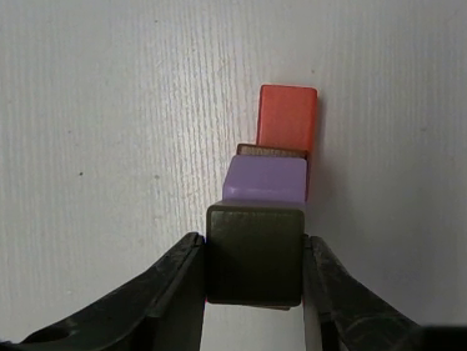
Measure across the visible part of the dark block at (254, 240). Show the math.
Physical size ≈ 3.0 cm
Endpoints: (252, 303), (256, 202)
Apparent size = √((256 - 252)² + (303 - 202)²) = 101 px
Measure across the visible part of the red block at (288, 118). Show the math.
Physical size ≈ 3.0 cm
Endpoints: (258, 115), (315, 121)
Apparent size = √((315 - 258)² + (121 - 115)²) = 57 px
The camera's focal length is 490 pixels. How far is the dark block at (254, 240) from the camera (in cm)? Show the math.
Distance = focal length × physical size / apparent size = 490 × 3.0 / 101 = 14.6 cm
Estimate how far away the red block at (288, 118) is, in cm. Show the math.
Distance = focal length × physical size / apparent size = 490 × 3.0 / 57 = 25.8 cm
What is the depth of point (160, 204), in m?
0.294
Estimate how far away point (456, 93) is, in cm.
28.0
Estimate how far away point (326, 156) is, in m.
0.287
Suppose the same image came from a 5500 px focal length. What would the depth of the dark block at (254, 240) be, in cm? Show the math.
Distance = focal length × physical size / apparent size = 5500 × 3.0 / 101 = 163.4 cm
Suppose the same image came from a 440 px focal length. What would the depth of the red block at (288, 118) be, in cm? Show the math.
Distance = focal length × physical size / apparent size = 440 × 3.0 / 57 = 23.2 cm
